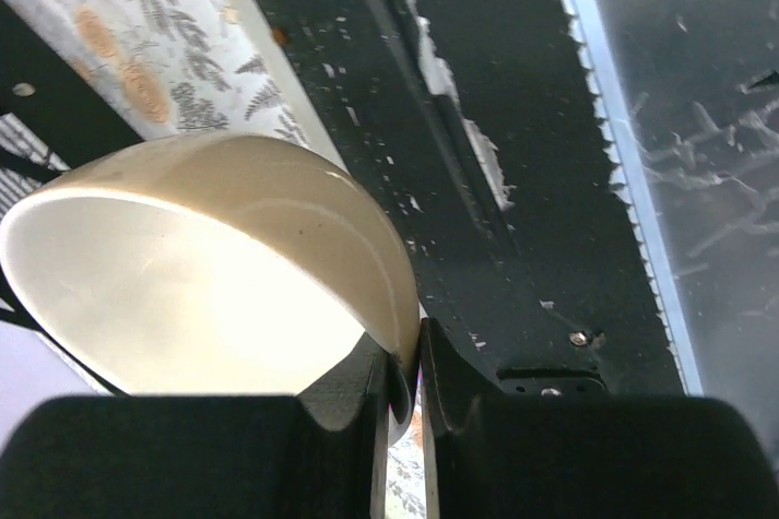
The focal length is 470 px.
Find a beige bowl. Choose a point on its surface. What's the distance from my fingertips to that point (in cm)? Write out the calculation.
Where the fingertips would meet: pixel (409, 321), depth ≈ 14.9 cm
Beige bowl: pixel (203, 257), depth ≈ 16.8 cm
Forward = object depth - fingertip depth = 16.8 - 14.9 = 1.9 cm
Right of the fingertips ≈ -7.4 cm
Down from the fingertips ≈ -2.0 cm
Straight-line distance = sqrt(forward^2 + right^2 + down^2) = sqrt(1.9^2 + (-7.4)^2 + (-2.0)^2) = 7.9 cm
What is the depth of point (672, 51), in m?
0.17
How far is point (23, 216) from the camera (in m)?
0.11
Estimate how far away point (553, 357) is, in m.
0.30
